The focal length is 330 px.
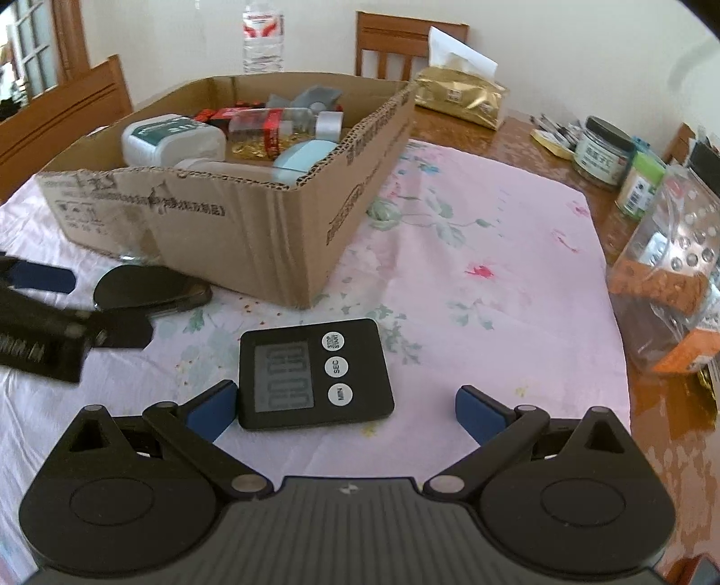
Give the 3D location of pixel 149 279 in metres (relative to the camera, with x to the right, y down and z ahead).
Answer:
(-0.122, -0.018, 0.179)

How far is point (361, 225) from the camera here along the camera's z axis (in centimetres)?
22.8

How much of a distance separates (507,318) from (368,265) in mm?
90

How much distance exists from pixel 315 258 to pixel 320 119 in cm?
14.3

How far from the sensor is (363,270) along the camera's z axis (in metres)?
0.20

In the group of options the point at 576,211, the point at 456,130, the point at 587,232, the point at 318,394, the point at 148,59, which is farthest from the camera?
the point at 148,59

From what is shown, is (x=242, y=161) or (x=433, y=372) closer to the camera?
(x=433, y=372)

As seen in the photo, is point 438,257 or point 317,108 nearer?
point 438,257

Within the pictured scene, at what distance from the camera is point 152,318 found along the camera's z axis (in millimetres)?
175

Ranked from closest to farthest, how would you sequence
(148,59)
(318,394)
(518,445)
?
1. (518,445)
2. (318,394)
3. (148,59)

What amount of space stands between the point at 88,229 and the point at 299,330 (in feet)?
0.60

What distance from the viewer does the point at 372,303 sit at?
0.604 feet

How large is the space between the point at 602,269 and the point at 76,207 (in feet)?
1.32

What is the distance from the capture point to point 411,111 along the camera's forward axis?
0.27 metres

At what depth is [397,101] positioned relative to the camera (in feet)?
0.70

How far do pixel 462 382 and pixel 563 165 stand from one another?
0.36 meters

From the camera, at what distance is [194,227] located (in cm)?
14.8

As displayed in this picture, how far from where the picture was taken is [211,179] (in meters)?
0.12

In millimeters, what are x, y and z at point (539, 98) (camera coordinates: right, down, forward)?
(690, -761, 891)

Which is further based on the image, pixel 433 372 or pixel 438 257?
pixel 438 257

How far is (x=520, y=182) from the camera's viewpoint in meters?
0.28

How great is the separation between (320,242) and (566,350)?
0.500ft

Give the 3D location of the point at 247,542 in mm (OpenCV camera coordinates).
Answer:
(-15, 35, 40)
